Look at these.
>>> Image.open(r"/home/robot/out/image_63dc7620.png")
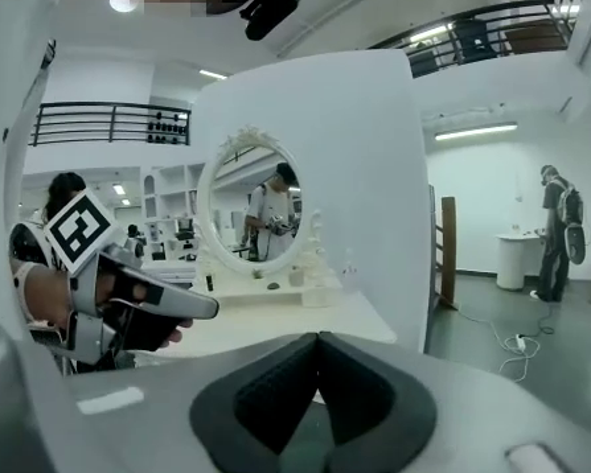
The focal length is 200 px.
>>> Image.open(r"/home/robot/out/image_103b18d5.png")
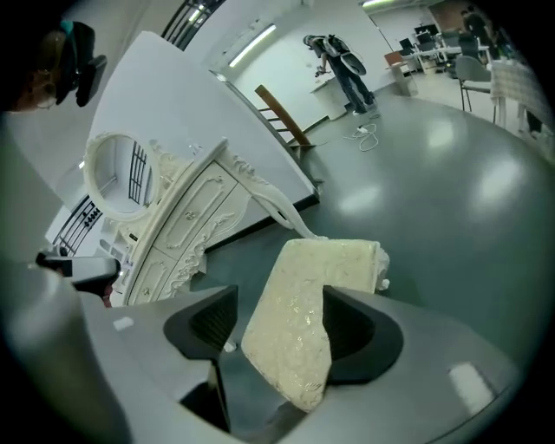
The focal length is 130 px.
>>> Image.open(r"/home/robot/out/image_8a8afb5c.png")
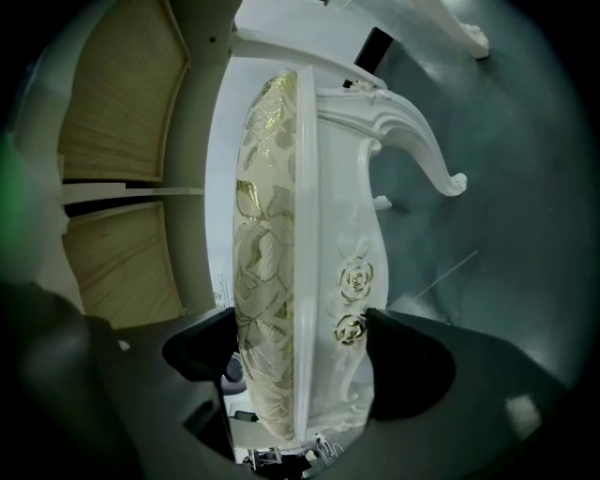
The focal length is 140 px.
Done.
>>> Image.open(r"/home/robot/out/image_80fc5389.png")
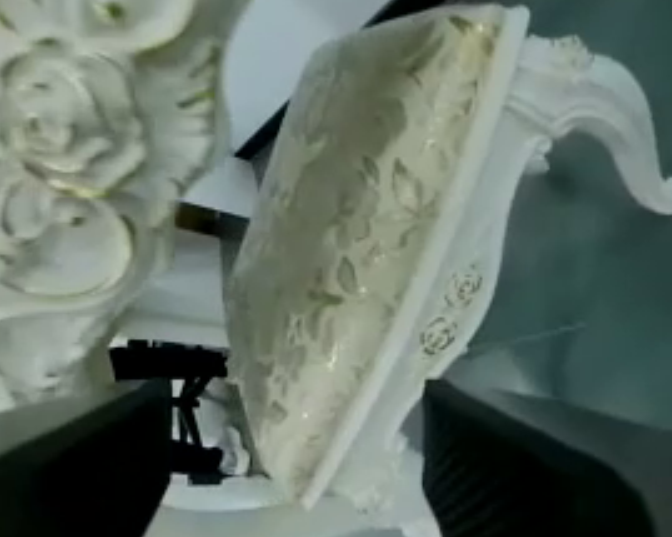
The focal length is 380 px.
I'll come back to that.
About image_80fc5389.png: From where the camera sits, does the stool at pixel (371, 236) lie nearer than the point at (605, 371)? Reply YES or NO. YES
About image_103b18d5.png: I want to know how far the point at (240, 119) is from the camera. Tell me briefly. Looks like 66 cm.
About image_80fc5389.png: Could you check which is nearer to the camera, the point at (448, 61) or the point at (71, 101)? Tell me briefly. The point at (71, 101) is closest.
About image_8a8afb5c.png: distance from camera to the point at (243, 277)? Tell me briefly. I'd estimate 7 cm.
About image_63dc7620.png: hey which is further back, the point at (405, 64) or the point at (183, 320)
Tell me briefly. My answer is the point at (405, 64).
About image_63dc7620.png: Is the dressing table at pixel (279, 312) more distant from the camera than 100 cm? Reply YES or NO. NO
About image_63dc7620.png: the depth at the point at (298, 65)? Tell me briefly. Roughly 118 cm.
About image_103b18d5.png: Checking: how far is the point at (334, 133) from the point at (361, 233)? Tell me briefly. My estimate is 191 cm.
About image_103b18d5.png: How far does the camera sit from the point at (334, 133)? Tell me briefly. I'd say 176 cm.
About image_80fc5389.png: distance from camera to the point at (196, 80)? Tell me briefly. 8 cm from the camera.
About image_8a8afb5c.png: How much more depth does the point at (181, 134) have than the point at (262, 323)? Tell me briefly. Roughly 14 cm farther from the camera.
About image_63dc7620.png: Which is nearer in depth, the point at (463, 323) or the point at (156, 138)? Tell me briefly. The point at (463, 323) is closer.
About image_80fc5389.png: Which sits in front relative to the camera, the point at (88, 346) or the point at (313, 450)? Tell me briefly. Pretty sure it's the point at (88, 346).
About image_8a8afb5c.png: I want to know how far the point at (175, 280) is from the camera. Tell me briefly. 30 cm from the camera.
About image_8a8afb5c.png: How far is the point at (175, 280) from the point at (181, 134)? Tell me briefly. I'd say 35 cm.
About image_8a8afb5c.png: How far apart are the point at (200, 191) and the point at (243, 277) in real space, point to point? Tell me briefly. About 32 cm.
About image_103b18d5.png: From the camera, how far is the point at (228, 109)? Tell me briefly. The camera is 61 cm from the point at (228, 109).
